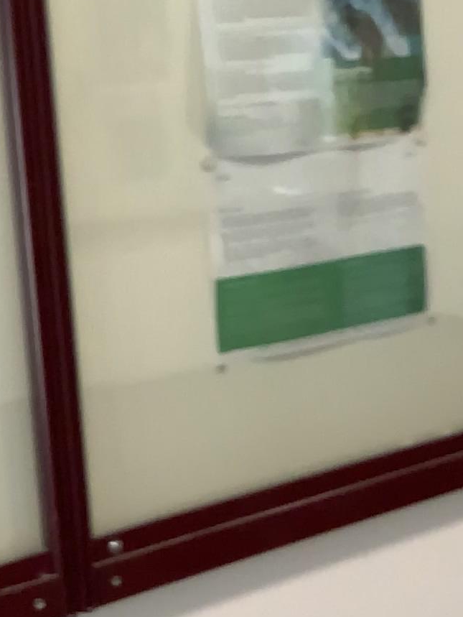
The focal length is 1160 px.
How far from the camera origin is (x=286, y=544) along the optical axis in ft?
5.96

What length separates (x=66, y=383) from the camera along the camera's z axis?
150cm

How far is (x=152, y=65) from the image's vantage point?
5.11ft

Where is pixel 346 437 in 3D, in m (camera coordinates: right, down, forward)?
(0.18, 0.20, 1.84)

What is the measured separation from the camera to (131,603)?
166 centimetres

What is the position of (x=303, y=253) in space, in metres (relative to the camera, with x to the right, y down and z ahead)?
(0.11, -0.08, 1.74)

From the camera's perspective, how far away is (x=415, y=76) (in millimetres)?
1828

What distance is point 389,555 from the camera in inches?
76.9

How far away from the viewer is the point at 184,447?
1663 millimetres

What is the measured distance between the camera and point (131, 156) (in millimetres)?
1556

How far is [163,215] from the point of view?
1.60 m
